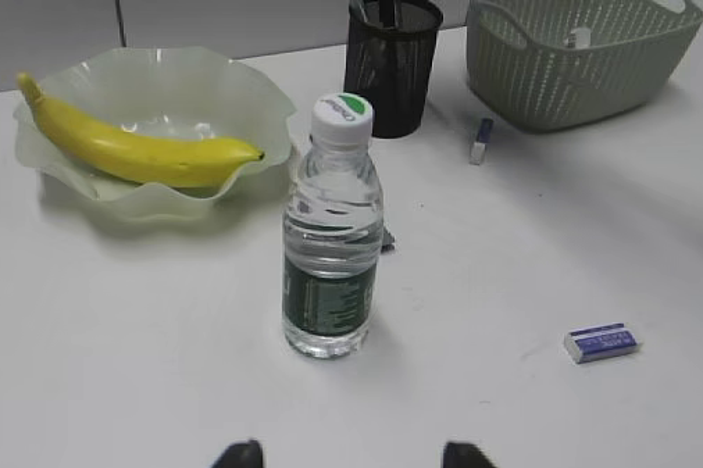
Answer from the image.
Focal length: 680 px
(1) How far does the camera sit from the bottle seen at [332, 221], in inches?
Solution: 14.6 in
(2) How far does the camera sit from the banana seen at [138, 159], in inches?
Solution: 21.0 in
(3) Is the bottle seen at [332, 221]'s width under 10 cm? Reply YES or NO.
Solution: YES
